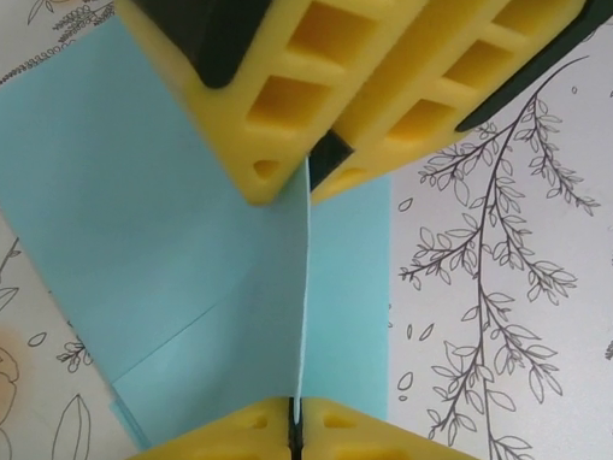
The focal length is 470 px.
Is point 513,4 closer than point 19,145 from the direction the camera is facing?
Yes

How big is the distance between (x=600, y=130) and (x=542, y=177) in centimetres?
2.9

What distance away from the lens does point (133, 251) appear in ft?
0.415

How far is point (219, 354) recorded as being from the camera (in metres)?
0.115

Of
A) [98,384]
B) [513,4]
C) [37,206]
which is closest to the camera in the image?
[513,4]

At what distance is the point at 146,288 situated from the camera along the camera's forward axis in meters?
0.122

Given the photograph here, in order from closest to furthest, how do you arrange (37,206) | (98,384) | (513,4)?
(513,4) < (98,384) < (37,206)

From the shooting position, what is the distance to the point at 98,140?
0.142 metres

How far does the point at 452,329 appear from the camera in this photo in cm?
12.3

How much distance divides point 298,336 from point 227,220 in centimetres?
3.8

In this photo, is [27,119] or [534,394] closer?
[534,394]

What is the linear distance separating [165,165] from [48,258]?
0.042 m

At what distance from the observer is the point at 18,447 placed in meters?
0.103

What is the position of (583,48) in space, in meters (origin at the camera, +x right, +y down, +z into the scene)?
(0.098, -0.064, 0.171)

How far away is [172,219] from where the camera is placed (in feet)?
0.430

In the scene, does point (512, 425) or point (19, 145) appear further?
point (19, 145)

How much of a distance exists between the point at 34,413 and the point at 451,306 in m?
0.107

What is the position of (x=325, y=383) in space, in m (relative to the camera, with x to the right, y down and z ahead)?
(0.005, 0.038, 0.114)

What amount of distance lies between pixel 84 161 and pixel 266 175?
0.280ft

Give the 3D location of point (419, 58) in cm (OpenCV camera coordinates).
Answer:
(1.6, -2.4, 6.8)

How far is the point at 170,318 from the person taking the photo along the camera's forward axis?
11.9 centimetres

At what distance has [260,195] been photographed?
0.274 feet

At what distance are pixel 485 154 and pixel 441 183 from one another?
0.019 m
